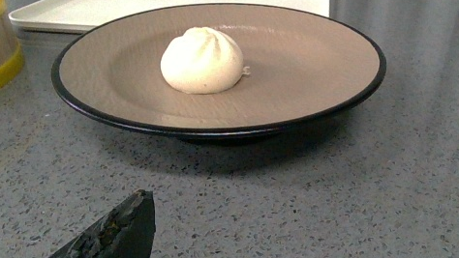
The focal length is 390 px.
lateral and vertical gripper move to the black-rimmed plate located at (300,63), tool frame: Right: 1.4 cm, down: 4.8 cm.
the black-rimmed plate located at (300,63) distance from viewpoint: 30.9 cm.
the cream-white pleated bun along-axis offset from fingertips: 16.0 cm.
